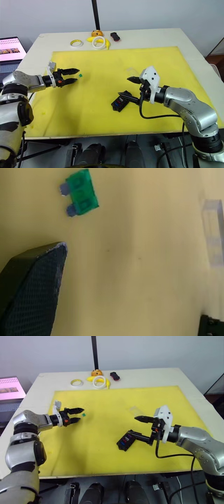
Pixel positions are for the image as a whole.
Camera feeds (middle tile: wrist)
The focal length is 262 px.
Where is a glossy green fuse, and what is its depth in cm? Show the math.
Location: (82, 191)
Edges: (72, 173), (84, 214)
Apparent size = √((84 − 72)² + (214 − 173)²) = 43 px
True size ≈ 1.8 cm
Depth = focal length × true size ÷ apparent size = 262 × 1.8 ÷ 43 = 11.0 cm
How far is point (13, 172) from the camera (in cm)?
8.8
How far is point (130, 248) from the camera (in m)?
0.150
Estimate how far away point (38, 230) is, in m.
0.096
